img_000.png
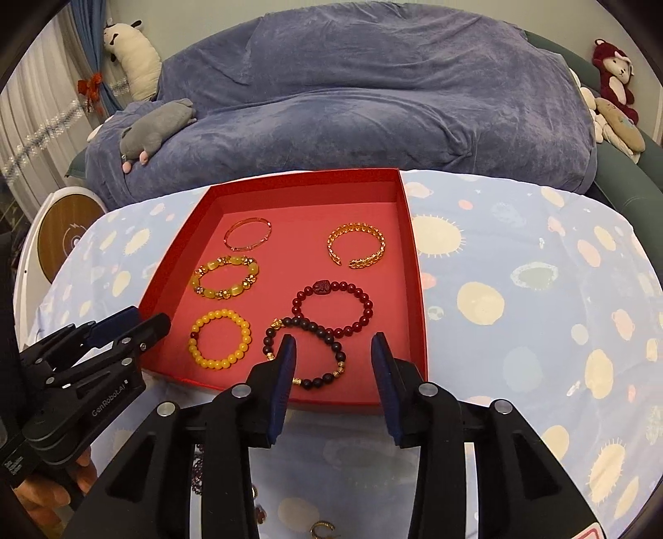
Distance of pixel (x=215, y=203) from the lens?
about 31.0 centimeters
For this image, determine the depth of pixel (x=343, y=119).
about 66.6 centimeters
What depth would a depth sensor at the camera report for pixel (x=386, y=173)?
about 26.8 centimeters
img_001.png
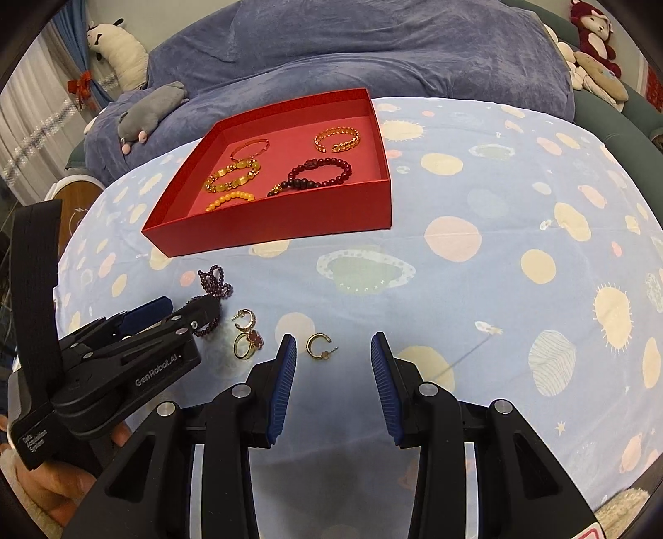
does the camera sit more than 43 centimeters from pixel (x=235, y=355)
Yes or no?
no
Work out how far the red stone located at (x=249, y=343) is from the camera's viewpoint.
about 17.8 centimeters
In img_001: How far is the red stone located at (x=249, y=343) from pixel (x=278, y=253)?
about 8.0 centimeters
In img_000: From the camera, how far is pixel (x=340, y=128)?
about 66.9 centimeters
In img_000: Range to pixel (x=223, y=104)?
about 100.7 centimeters
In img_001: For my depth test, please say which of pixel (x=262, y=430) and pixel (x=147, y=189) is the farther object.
pixel (x=147, y=189)
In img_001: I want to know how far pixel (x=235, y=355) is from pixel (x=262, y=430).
about 12.1 centimeters
